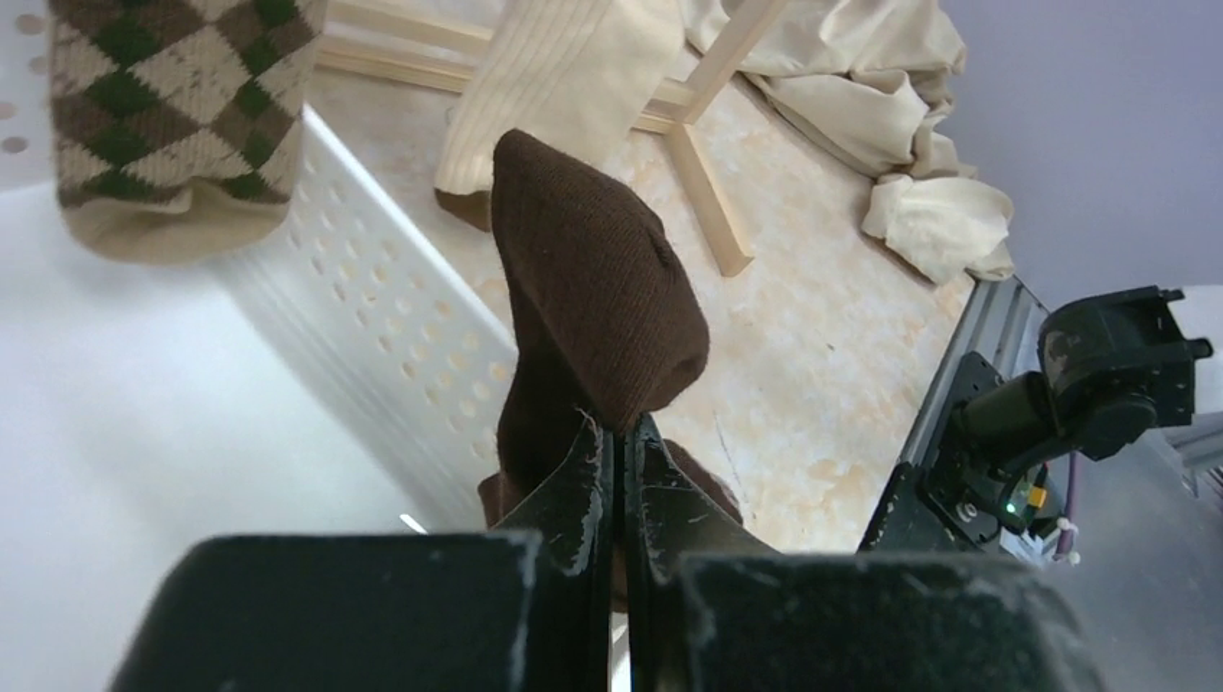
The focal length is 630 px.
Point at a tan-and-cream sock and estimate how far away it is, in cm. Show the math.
Pixel: (579, 56)
Opposite edges: (482, 60), (622, 141)
Apparent size = sqrt((622 - 482)^2 + (141 - 60)^2) = 162 px
Actual size: about 7.3 cm
Depth = focal length * actual size / apparent size = 630 * 7.3 / 162 = 28.4 cm
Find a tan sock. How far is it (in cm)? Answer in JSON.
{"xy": [180, 72], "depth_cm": 17.2}
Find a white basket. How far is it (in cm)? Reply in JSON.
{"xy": [261, 389], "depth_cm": 24.9}
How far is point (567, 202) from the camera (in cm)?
13.4
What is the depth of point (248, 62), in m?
0.182
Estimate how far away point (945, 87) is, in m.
0.603
